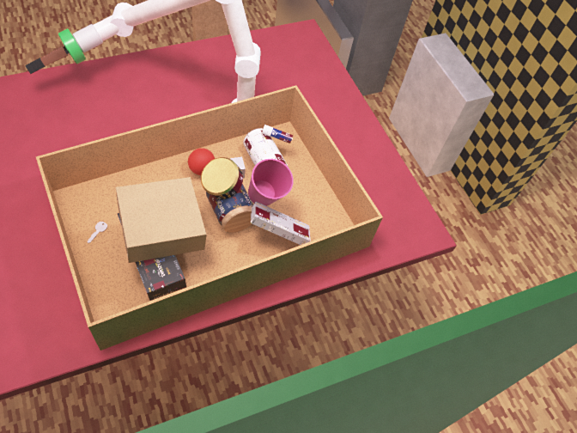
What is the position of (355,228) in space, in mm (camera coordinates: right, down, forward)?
(135, 23, 1122)

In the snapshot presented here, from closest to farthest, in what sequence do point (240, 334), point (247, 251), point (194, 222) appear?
point (194, 222)
point (247, 251)
point (240, 334)

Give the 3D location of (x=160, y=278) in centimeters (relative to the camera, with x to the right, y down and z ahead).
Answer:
(-24.6, 11.9, 105.8)

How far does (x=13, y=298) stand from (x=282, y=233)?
1.799ft

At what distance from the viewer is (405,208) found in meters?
1.308

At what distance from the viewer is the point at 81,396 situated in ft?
5.912

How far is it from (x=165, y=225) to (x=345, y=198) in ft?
1.381

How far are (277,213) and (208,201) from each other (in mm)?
181

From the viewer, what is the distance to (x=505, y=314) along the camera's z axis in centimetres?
56.0

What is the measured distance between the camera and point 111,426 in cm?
176.3

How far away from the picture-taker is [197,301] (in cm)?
106.6

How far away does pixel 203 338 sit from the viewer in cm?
195.3

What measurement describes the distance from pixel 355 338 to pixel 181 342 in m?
0.622

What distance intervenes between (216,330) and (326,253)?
942mm

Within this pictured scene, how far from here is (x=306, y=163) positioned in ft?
4.410

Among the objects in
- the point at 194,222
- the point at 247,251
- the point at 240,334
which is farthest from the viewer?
the point at 240,334

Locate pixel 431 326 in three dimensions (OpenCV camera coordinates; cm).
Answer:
(13.8, 10.7, 54.4)

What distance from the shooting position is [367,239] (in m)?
1.200

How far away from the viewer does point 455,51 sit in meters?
2.214

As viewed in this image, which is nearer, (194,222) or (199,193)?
(194,222)

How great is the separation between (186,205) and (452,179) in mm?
1667
